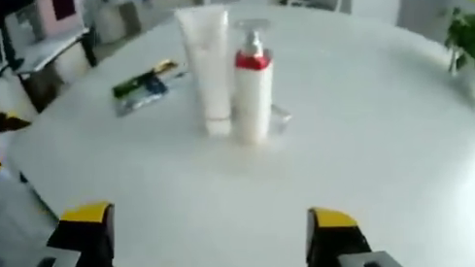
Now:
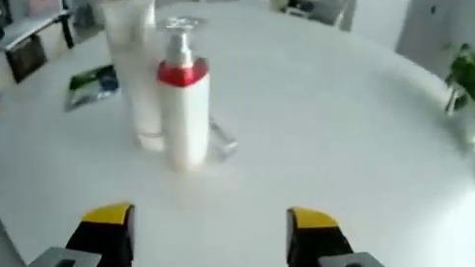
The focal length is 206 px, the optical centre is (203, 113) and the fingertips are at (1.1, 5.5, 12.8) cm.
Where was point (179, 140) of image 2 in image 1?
[251, 117]
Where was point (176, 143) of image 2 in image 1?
[248, 120]
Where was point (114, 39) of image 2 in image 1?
[193, 39]
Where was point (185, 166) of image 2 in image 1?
[254, 139]
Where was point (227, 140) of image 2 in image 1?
[283, 114]
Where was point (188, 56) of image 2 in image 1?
[260, 47]
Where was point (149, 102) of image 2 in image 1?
[221, 91]
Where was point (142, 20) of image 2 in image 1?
[218, 22]
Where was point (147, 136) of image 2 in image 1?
[216, 121]
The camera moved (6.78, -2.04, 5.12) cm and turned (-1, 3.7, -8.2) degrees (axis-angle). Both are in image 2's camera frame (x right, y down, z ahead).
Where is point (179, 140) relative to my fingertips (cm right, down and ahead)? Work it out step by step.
Same point in image 1: (251, 117)
Lens distortion: small
Corrected for the turn = (251, 117) rotated by (1, -3.7, 8.2) degrees = (236, 119)
Disparity in x = 236 - 179 = 57 px
Pixels from centre = 236 - 203 = 33 px
Depth = (focal length * move right - pixels from centre * move ahead) / disparity = (206 * 6.78 - 33 * 5.12) / 57 = (1396.68 - 168.96) / 57 = 1227.72 / 57 = 21.5 cm
Right of the camera = (x - centre x) * depth / focal length = (179 - 203) * 21.5 / 206 = -2.5 cm
Down from the camera = (y - centre y) * depth / focal length = (140 - 113) * 21.5 / 206 = 2.8 cm
From the fingertips = (right, down, depth) - fingertips = (-2.5, 2.8, 21.5) - (1.1, 5.5, 12.8) = (-3.6, -2.7, 8.7) cm
Between the fingers? no
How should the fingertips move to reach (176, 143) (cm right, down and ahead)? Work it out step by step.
Same point in image 1: (248, 120)
Lens distortion: small
Corrected for the turn = (248, 120) rotated by (1, -3.7, 8.2) degrees = (233, 122)
Disparity in x = 233 - 176 = 57 px
Pixels from centre = 233 - 203 = 30 px
Depth = (focal length * move right - pixels from centre * move ahead) / disparity = (206 * 6.78 - 30 * 5.12) / 57 = (1396.68 - 153.6) / 57 = 1243.08 / 57 = 21.8 cm
Right of the camera = (x - centre x) * depth / focal length = (176 - 203) * 21.8 / 206 = -2.9 cm
Down from the camera = (y - centre y) * depth / focal length = (143 - 113) * 21.8 / 206 = 3.2 cm
From the fingertips = (right, down, depth) - fingertips = (-2.9, 3.2, 21.8) - (1.1, 5.5, 12.8) = (-4.0, -2.3, 9.0) cm
Between the fingers? no
